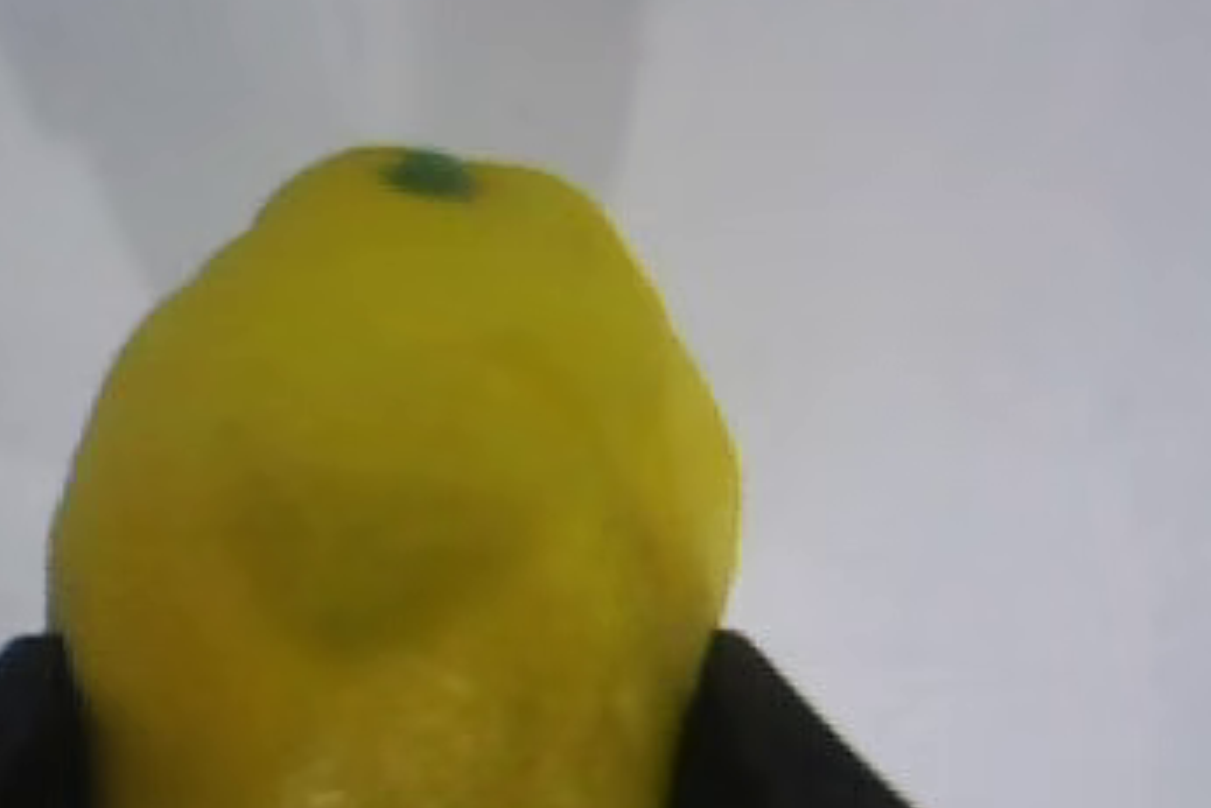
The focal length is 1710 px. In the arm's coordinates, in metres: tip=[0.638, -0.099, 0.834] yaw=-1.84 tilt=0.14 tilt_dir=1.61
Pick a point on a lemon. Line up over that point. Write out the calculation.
Lemon: at (386, 613)
Spot straight below the gripper: (369, 751)
Offset right in the picture ≈ 0.003 m
Offset up in the picture ≈ 0.019 m
Picture right, in the arm's axes = (cos(yaw), sin(yaw)) = (cos(-1.84), sin(-1.84)) = (-0.266, -0.964)
Picture up, in the arm's axes = (-sin(yaw), cos(yaw)) = (0.964, -0.266)
Move = offset right × picture right + offset up × picture up = 0.003 × (-0.266, -0.964) + 0.019 × (0.964, -0.266) = (0.018, -0.008) m
Goal = tip + move = (0.638, -0.099) + (0.018, -0.008) = (0.656, -0.107) m
Length of the move = √(0.018² + (-0.008)²) = 0.01970 m
Lined up to begin with (within 0.02 m)? 0.01970 < 0.02, so yes
